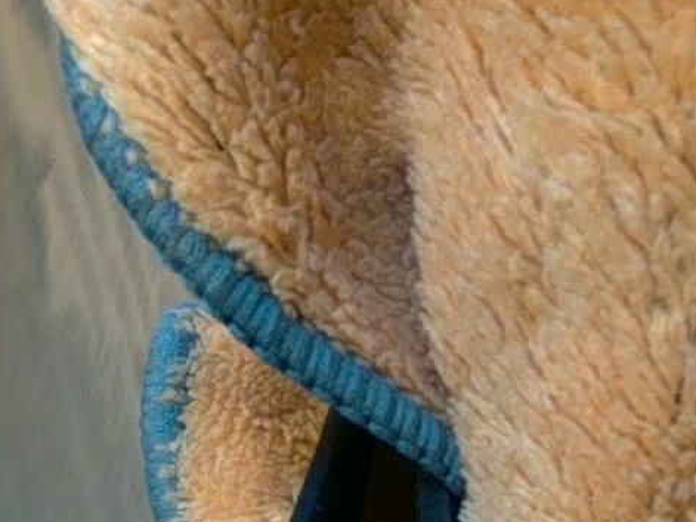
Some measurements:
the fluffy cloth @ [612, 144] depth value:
6.4 centimeters.
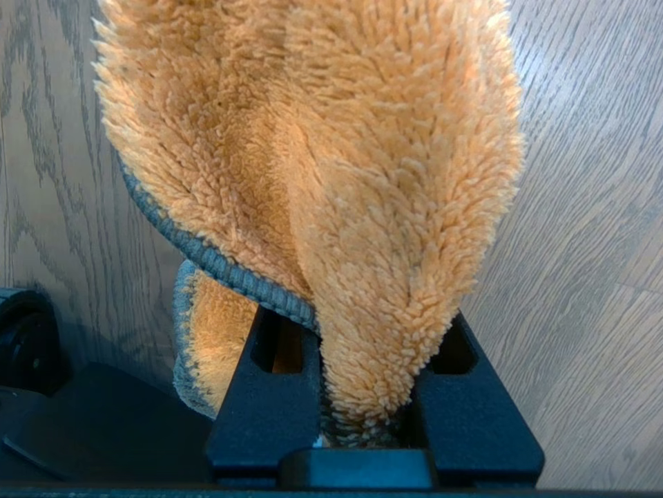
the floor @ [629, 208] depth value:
43.5 centimeters.
